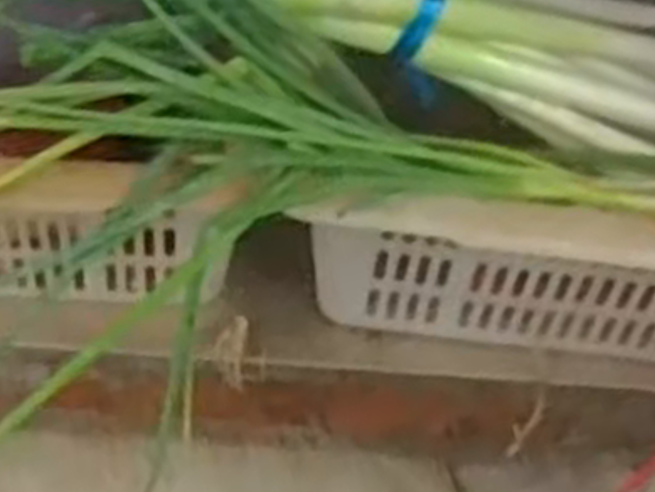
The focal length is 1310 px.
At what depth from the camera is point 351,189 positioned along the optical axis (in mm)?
687

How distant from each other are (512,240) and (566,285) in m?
0.095

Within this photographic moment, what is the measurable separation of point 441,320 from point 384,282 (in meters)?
0.049

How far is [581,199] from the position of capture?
28.21 inches

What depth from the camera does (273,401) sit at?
2.697 feet

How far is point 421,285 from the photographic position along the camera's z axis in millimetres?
776

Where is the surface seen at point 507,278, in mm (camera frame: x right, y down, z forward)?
(104, 19, 768)

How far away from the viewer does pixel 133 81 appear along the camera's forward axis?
65.5 cm

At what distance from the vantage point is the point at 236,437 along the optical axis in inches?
42.53

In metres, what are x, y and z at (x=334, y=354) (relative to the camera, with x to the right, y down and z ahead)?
(0.004, 0.067, 0.814)

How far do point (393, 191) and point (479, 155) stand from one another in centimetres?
7.5

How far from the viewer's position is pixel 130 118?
0.666m

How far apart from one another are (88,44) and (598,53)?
0.358m

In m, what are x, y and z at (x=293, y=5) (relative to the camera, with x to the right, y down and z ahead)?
(-0.018, -0.131, 0.709)

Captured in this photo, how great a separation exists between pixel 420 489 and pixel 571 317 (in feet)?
1.073

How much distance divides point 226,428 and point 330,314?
11.63 inches

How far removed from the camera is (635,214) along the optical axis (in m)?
0.704

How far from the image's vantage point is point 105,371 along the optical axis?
82.1 centimetres
